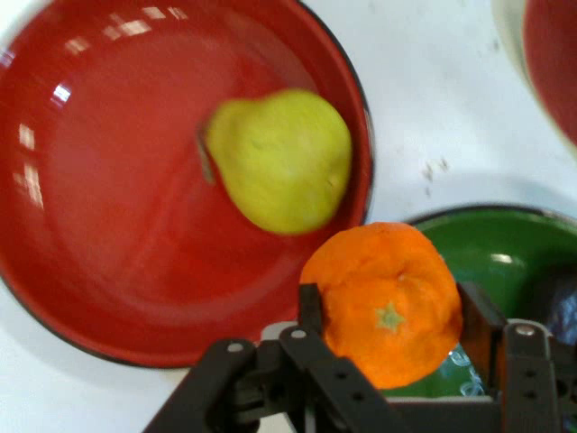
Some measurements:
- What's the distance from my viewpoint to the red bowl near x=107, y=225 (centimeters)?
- around 35.7 cm
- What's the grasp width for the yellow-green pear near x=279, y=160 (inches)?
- around 3.0 in
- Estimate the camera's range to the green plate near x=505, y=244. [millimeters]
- around 332 mm
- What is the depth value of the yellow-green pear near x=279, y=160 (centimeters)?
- around 28.0 cm
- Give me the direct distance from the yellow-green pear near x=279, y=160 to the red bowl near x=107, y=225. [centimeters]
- around 14.1 cm
